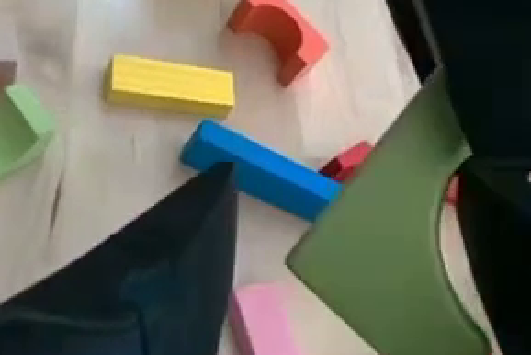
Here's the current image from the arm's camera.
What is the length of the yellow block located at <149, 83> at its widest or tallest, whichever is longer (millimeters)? 72 mm or so.
